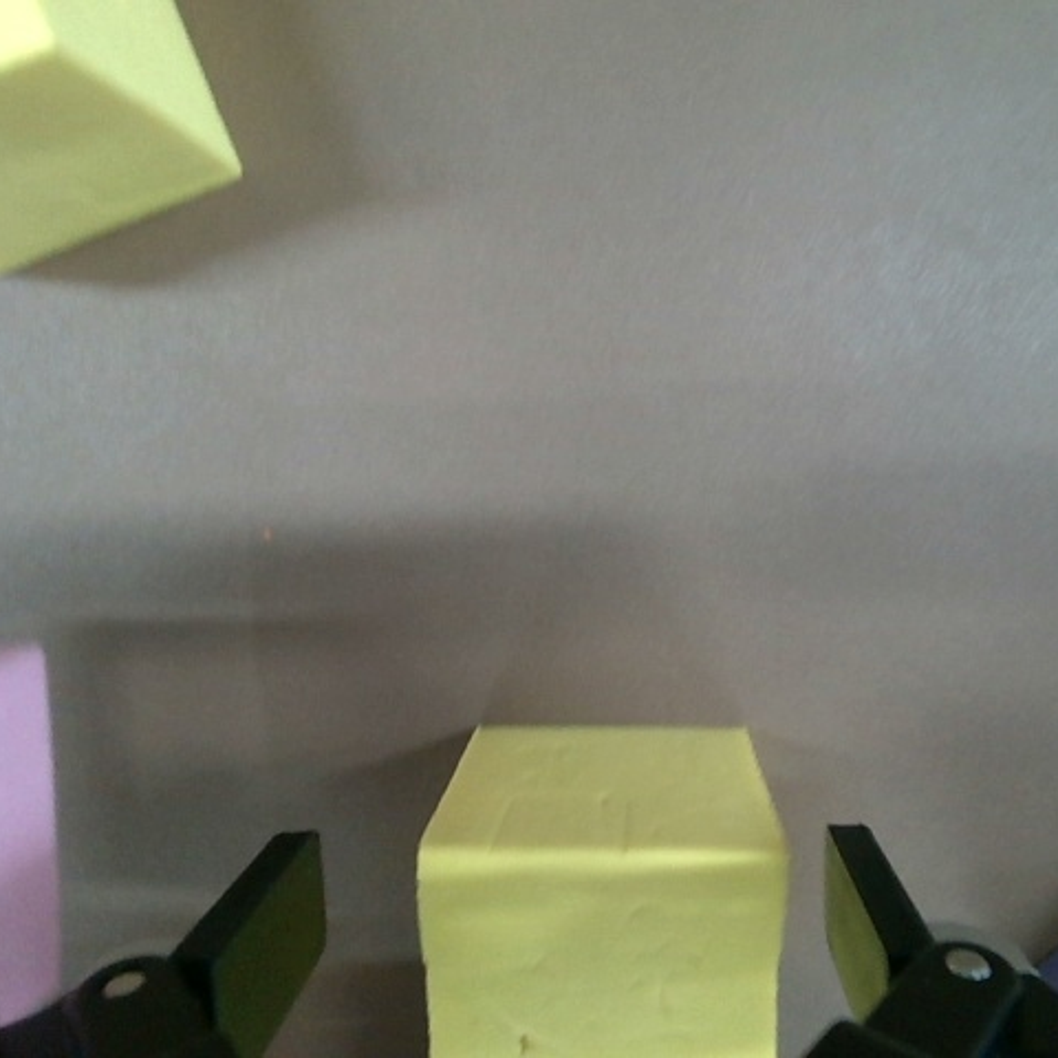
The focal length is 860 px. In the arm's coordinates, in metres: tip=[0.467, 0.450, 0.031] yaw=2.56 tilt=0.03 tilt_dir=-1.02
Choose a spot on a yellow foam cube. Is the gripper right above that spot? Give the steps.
Yellow foam cube: at (605, 865)
Where the gripper would land: (574, 843)
Error right in the picture ≈ 0.007 m
Error up in the picture ≈ 0.011 m, after correcting for the viewing angle (in raw pixels, the point is below the landing spot)
Picture right, in the arm's axes = (cos(yaw), sin(yaw)) = (cos(2.56), sin(2.56)) = (-0.836, 0.549)
Picture up, in the arm's axes = (-sin(yaw), cos(yaw)) = (-0.549, -0.836)
Move = error right × picture right + error up × picture up = 0.007 × (-0.836, 0.549) + 0.011 × (-0.549, -0.836) = (-0.012, -0.005) m
Goal = tip + move = (0.467, 0.450) + (-0.012, -0.005) = (0.455, 0.445) m
Length of the move = √((-0.012)² + (-0.005)²) = 0.013 m
Lined up (within 0.02 m)? 0.013 < 0.02, so yes
